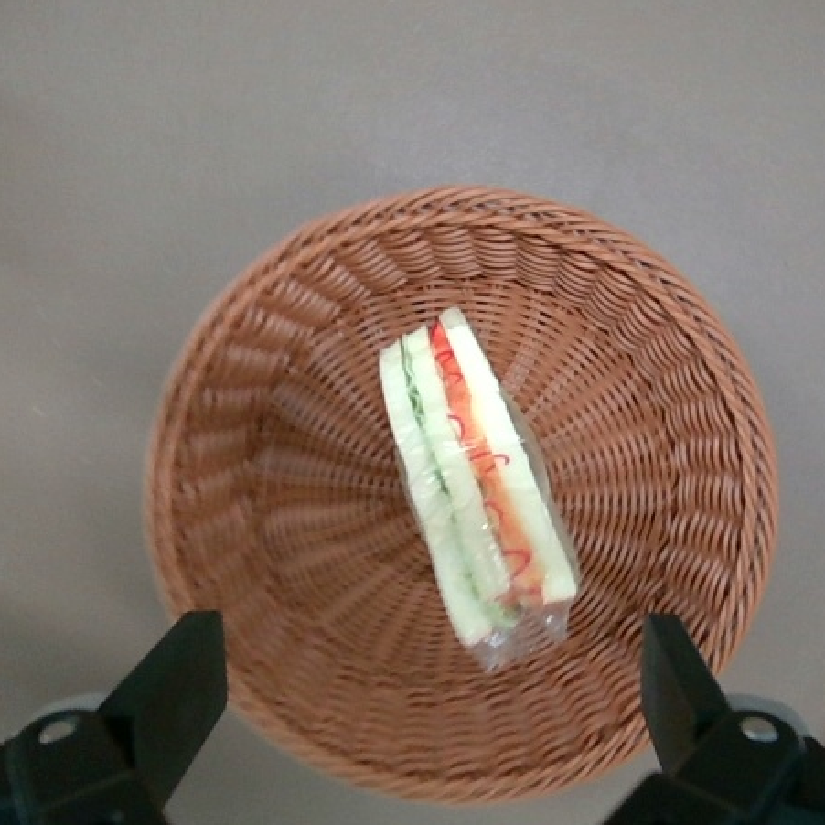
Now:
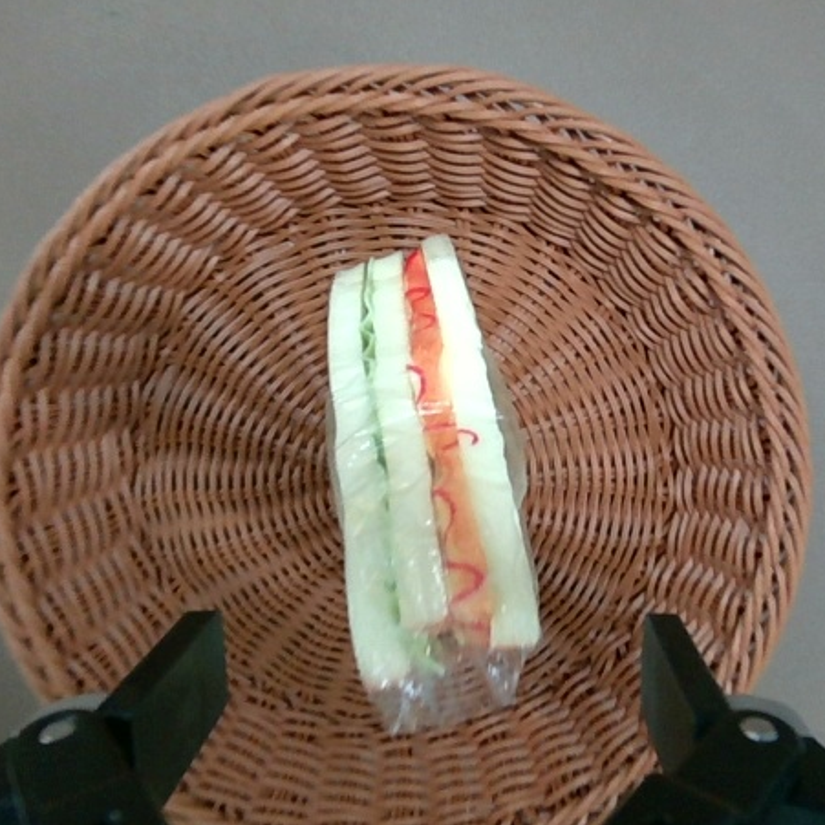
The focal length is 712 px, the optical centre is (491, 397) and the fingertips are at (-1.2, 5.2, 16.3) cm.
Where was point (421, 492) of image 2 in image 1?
[476, 506]
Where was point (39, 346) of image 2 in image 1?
[179, 452]
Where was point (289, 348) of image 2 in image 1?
[356, 413]
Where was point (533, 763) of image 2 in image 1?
[605, 693]
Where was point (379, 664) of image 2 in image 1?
[470, 629]
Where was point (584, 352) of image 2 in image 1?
[581, 369]
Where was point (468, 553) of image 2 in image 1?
[516, 542]
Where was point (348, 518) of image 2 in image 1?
[429, 534]
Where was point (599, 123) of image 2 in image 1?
[555, 204]
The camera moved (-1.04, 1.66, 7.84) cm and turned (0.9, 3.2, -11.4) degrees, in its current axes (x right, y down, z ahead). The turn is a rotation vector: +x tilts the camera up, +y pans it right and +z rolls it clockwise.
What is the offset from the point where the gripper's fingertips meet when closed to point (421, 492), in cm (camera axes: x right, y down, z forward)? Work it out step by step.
Match in image 1: (476, 506)
Lens distortion: small, but there's too little parallax to triangulate reliably
Depth ≈ 19.7 cm
Right of the camera = (x - centre x) × depth / focal length = (421 - 491) × 19.7 / 712 = -1.9 cm
Down from the camera = (y - centre y) × depth / focal length = (492 - 397) × 19.7 / 712 = 2.6 cm
From the fingertips = (right, down, depth) - fingertips = (-1.9, 2.6, 19.7) - (-1.2, 5.2, 16.3) = (-0.7, -2.6, 3.4) cm
Between the fingers? no
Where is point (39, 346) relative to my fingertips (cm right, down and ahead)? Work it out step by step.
Match in image 1: (179, 452)
Lens distortion: small
With the camera's turn undone = (179, 452) rotated by (-0.9, -3.2, 11.4) degrees = (124, 396)
Disparity in x = 124 - 39 = 85 px
Pixels from centre = 124 - 491 = -367 px
Depth = (focal length × move right - pixels from centre × move ahead) / disparity = (712 × (-1.04) - (-367) × 7.84) / 85 = (-740.48 - (-2877.28)) / 85 = 2136.8 / 85 = 25.1 cm
Right of the camera ≈ -16.1 cm
Down from the camera ≈ -1.8 cm
From the fingertips = (right, down, depth) - fingertips = (-16.1, -1.8, 25.1) - (-1.2, 5.2, 16.3) = (-14.9, -7.0, 8.8) cm
Between the fingers? no
